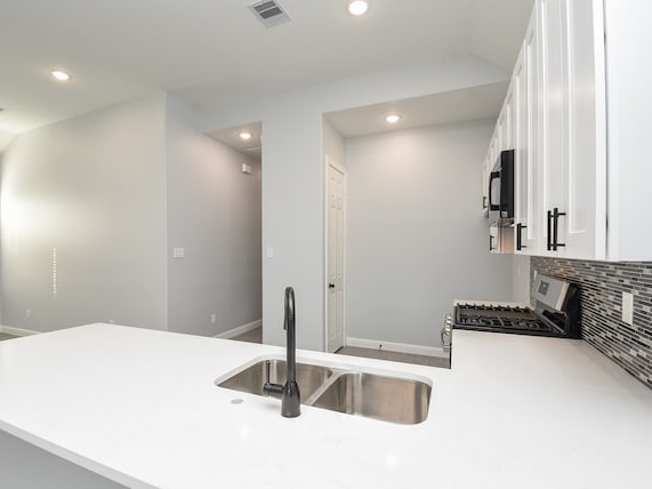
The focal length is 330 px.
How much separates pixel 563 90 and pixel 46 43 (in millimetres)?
3744

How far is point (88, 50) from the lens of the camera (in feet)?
9.32

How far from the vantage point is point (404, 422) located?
119cm

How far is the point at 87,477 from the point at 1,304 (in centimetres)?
587

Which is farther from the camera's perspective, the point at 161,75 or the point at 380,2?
the point at 161,75

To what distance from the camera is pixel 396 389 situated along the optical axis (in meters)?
1.22

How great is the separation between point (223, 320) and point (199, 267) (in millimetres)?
866

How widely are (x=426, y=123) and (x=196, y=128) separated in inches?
108

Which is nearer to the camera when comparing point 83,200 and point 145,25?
point 145,25

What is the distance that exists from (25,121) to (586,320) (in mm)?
6264

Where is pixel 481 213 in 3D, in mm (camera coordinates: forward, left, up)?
(3639, -1676, 340)

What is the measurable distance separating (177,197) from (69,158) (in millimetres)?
1851

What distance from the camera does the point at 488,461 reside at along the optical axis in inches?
28.0

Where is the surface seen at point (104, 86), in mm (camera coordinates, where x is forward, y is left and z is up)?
(3422, 2356, 1681)

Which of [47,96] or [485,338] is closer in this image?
[485,338]

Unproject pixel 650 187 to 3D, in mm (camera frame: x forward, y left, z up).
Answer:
(743, -702, 123)

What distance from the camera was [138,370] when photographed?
1192 millimetres

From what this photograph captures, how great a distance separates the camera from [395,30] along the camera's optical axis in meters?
2.65

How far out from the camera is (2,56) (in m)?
2.88

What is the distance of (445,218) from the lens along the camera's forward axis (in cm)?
377

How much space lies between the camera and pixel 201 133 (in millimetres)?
4089

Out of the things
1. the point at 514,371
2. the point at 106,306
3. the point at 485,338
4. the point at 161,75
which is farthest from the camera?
the point at 106,306

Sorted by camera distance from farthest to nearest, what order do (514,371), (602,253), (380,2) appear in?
(380,2) > (514,371) > (602,253)
